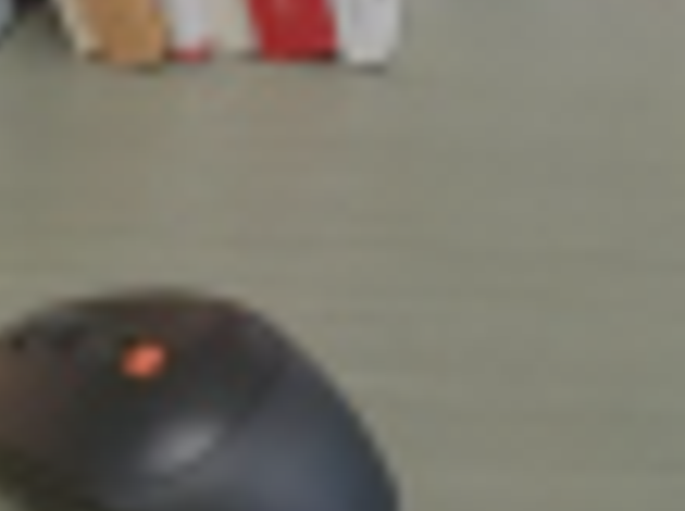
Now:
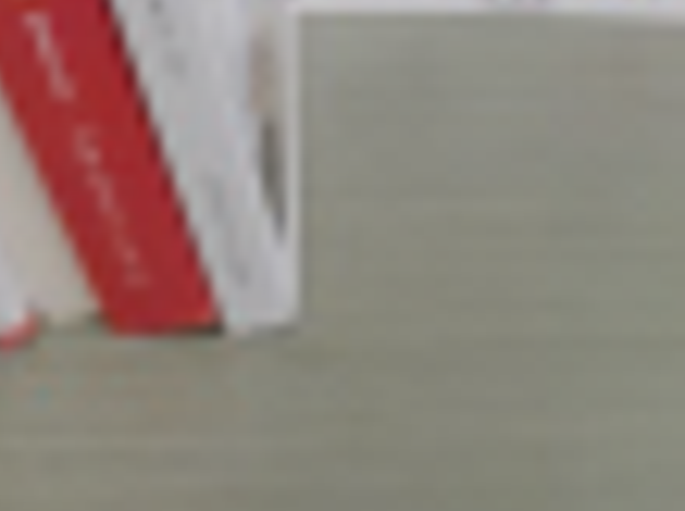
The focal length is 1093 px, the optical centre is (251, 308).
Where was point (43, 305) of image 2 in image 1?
[217, 32]
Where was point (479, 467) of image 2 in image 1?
[506, 146]
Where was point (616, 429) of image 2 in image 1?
[608, 138]
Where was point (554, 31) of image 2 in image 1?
out of view
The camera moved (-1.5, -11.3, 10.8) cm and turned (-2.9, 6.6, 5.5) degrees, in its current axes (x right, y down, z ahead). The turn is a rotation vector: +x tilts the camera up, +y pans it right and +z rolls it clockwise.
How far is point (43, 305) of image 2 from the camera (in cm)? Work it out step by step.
Same point in image 1: (217, 32)
Lens distortion: small
With the camera's turn undone = (217, 32) rotated by (2.9, -6.6, -5.5) degrees = (59, -20)
Disparity in y = -20 − 305 = -325 px
Pixels from centre = -20 − 308 = -328 px
Depth = (focal length × move down − pixels from centre × move ahead) / disparity = (1093 × (-11.3) − (-328) × 10.8) / (-325) = (-12350.9 − (-3542.4)) / (-325) = -8808.5 / (-325) = 27.1 cm
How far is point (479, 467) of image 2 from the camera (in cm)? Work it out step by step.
Same point in image 1: (506, 146)
Lens distortion: too large to triangulate
Estimated depth ≈ 24.6 cm
